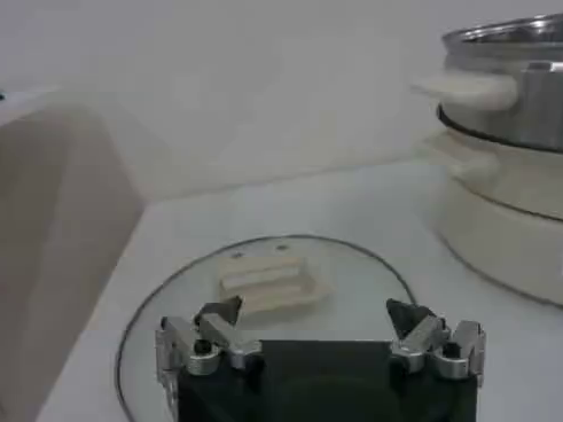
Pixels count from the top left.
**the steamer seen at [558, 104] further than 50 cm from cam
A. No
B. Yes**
A

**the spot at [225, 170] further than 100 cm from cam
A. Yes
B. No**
B

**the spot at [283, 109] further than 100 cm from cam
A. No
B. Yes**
A

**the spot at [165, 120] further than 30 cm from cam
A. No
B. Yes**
B

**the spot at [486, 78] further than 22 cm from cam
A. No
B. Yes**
B

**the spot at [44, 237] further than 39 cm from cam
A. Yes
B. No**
A

